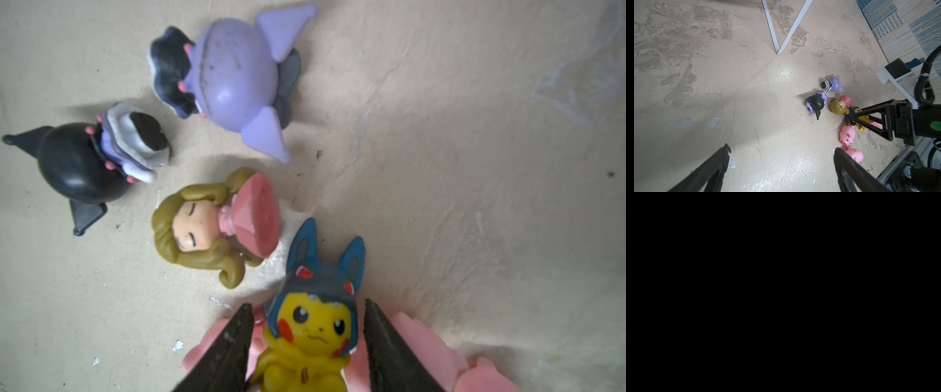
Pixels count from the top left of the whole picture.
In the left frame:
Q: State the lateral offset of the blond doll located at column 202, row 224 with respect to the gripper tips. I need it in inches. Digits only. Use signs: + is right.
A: -1.6
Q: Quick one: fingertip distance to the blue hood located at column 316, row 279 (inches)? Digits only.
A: 0.8
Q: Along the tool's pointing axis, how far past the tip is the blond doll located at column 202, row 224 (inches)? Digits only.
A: 0.5
